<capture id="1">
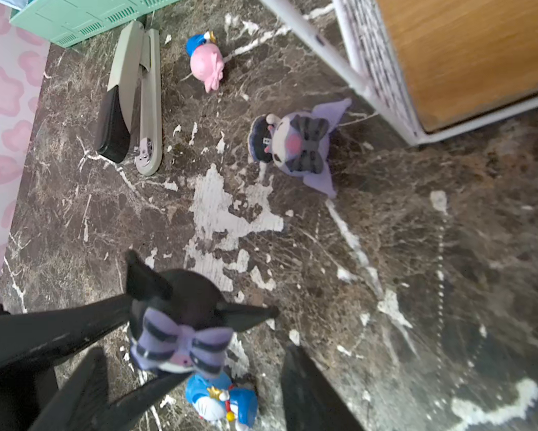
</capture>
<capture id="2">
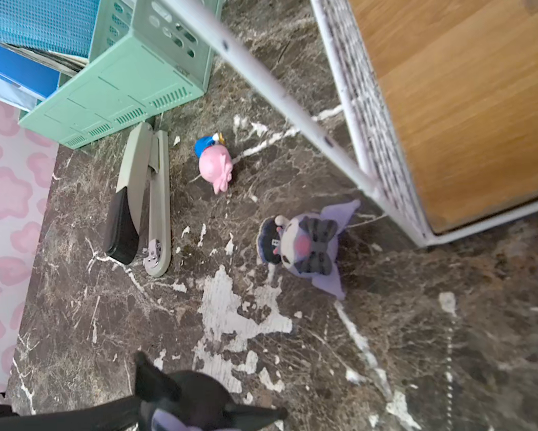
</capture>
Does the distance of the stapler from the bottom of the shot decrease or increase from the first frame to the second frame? decrease
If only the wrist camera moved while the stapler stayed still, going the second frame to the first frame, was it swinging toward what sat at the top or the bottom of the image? the bottom
